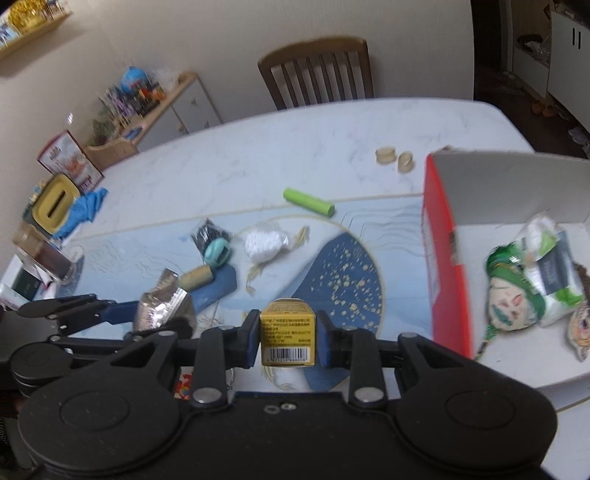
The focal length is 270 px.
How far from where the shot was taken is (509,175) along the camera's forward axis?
0.212m

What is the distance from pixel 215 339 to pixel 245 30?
49.30 inches

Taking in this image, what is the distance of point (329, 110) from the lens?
51.6 cm

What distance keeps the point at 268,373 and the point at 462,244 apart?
0.262 metres

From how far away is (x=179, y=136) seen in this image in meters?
0.958

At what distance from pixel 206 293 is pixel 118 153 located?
2.321 feet

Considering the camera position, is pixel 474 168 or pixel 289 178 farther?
pixel 289 178

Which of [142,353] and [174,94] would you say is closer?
[142,353]

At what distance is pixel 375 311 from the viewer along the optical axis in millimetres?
272

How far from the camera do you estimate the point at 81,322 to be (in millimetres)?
169

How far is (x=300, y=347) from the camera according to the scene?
126 millimetres

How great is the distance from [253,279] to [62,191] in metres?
0.741

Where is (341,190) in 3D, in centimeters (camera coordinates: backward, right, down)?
(-38.1, 7.5, -8.8)

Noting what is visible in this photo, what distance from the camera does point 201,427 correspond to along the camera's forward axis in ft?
0.150

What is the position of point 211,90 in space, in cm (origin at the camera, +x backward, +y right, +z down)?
(-113.7, -37.8, -78.7)

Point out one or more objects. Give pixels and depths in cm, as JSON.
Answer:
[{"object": "yellow-lidded container", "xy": [55, 205], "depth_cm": 59.8}, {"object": "small yellow box", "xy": [288, 338], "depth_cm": 12.6}, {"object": "red box", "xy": [443, 259], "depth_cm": 20.5}, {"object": "tan cylinder", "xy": [197, 278], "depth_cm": 35.0}, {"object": "wooden chair", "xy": [317, 70], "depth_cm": 98.4}, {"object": "green tube", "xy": [309, 201], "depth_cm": 36.5}]

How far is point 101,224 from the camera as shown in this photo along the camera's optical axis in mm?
566

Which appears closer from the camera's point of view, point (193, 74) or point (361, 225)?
point (361, 225)
